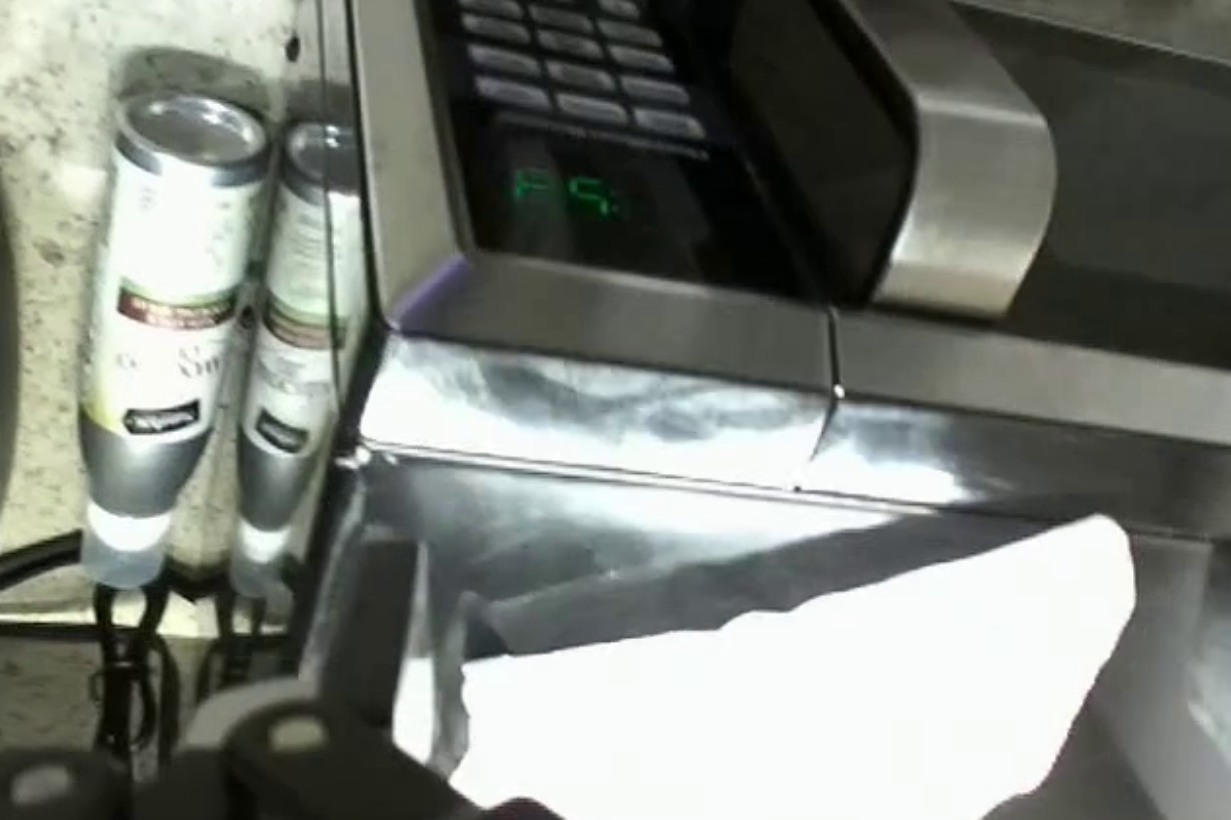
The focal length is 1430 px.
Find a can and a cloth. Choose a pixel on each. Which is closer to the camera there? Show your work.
Can: pixel (158, 319), depth: about 51.1 cm
Cloth: pixel (804, 709), depth: about 33.4 cm
Depths: 33.4 < 51.1
Answer: cloth
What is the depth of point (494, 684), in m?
0.311
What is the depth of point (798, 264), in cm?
30.0
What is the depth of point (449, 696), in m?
0.311
